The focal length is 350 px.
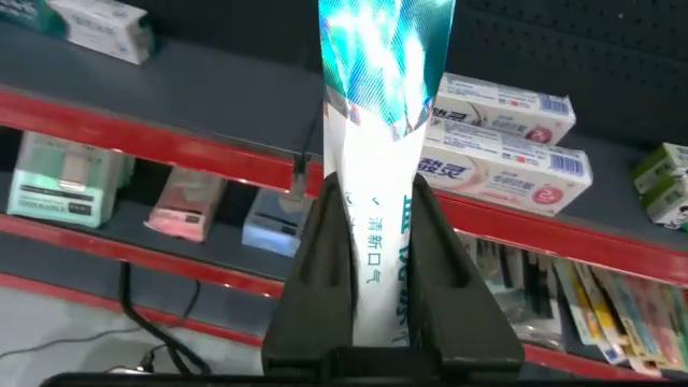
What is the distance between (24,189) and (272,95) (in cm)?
66.0

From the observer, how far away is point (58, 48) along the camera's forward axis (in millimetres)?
436

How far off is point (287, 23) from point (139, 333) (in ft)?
3.617

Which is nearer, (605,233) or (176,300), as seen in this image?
(605,233)

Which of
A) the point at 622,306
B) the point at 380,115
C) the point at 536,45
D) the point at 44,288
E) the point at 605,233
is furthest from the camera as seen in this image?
the point at 44,288

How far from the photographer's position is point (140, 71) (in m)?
0.429

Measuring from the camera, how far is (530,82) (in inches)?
20.66

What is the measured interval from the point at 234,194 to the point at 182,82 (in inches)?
17.56

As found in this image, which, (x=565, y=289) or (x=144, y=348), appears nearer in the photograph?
(x=565, y=289)

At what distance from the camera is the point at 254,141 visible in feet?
1.261

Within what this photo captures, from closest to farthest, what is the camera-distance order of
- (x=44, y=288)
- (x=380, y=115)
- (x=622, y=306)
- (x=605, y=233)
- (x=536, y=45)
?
(x=380, y=115) < (x=605, y=233) < (x=536, y=45) < (x=622, y=306) < (x=44, y=288)

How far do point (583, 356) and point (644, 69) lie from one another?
55.0 centimetres

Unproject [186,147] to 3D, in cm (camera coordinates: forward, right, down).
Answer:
(39.4, -17.0, -5.2)

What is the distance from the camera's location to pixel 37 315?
114.0cm

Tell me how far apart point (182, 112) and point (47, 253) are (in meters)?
1.093

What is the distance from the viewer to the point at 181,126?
1.261ft

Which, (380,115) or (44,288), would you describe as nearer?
(380,115)

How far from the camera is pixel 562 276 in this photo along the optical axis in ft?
2.573

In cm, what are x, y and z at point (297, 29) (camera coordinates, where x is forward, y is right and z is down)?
(52.5, -6.3, -24.5)

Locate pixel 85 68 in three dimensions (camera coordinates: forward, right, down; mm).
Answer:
(421, -302, -150)

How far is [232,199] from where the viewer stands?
0.836 m

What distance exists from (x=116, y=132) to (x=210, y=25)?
0.210 m

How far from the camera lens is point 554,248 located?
15.41 inches
